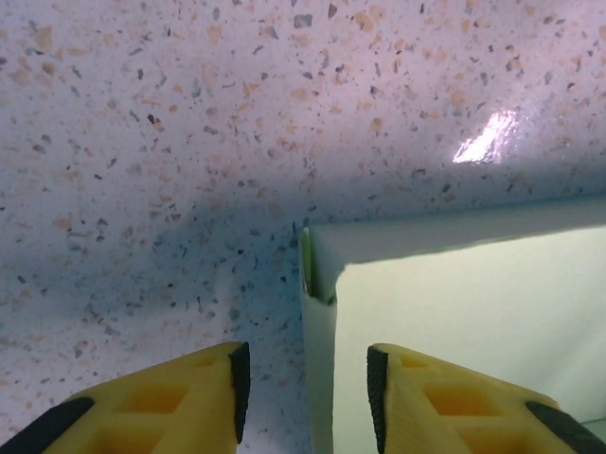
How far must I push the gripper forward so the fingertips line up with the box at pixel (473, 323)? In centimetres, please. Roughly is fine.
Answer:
Estimated 3 centimetres.
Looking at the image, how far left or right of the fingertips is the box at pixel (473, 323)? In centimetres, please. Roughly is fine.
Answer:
That's 6 centimetres to the right.
